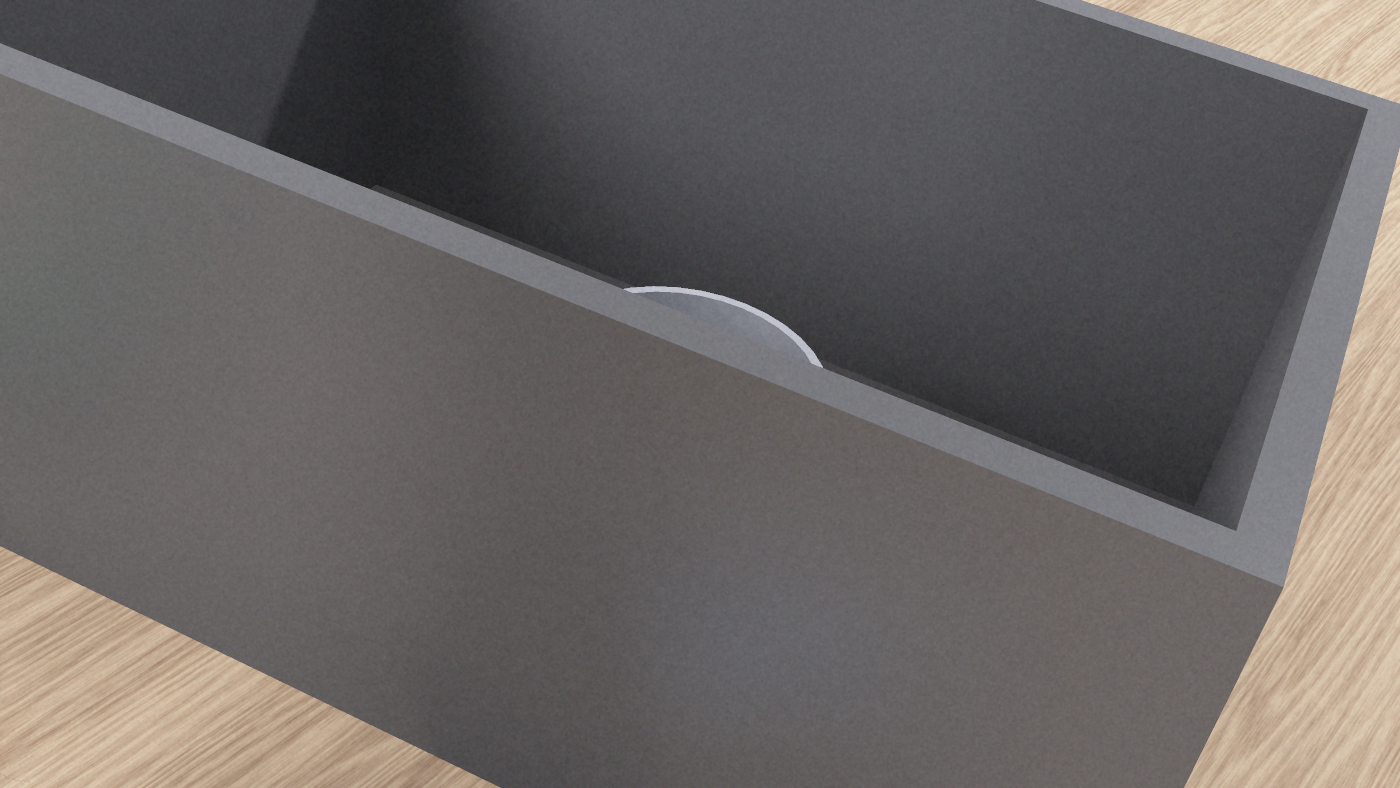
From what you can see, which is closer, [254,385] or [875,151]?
[254,385]

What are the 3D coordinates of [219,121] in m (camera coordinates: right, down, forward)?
(-0.168, -0.095, 0.607)

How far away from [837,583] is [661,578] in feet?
0.155

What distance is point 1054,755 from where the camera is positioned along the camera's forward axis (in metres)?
0.403

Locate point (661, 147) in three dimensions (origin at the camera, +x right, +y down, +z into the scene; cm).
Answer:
(-1.5, -9.4, 66.3)

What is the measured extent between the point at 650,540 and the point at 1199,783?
0.222 metres

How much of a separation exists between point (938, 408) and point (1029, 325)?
2.11 inches

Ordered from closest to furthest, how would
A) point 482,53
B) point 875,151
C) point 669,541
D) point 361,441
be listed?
point 669,541 < point 361,441 < point 875,151 < point 482,53

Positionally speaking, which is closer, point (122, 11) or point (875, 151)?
point (122, 11)

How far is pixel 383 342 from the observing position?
1.395 feet

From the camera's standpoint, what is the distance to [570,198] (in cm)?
69.4

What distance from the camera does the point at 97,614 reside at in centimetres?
52.4

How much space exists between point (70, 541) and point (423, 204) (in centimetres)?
24.9

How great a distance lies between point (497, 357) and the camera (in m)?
0.412

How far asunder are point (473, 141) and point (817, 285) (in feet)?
0.500

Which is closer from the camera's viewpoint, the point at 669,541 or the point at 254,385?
the point at 669,541

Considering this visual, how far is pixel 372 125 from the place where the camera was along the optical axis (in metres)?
0.710

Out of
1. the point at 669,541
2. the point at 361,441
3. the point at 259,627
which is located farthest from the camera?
the point at 259,627

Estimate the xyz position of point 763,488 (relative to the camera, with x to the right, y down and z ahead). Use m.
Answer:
(0.015, 0.022, 0.398)

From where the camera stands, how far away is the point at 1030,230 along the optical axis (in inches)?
24.26

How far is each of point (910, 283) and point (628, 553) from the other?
0.833 ft

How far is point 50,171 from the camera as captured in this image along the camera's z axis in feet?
1.456

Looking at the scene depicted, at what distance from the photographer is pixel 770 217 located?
0.659 m
